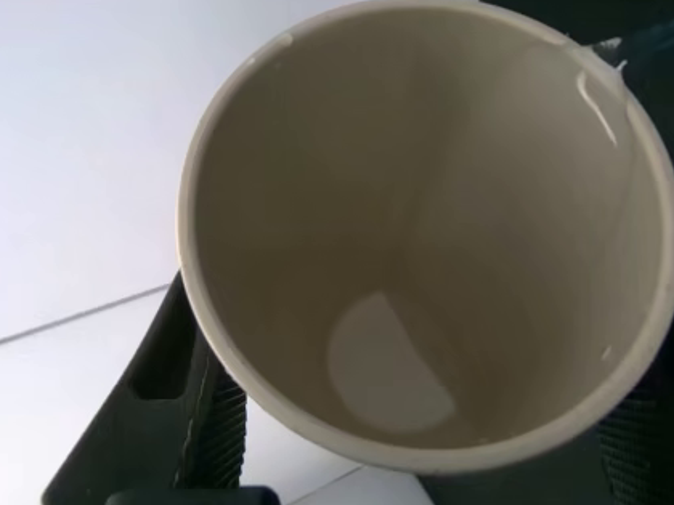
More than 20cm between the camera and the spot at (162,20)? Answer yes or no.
yes
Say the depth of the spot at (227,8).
31.1cm
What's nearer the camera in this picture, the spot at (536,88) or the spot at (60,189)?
the spot at (536,88)
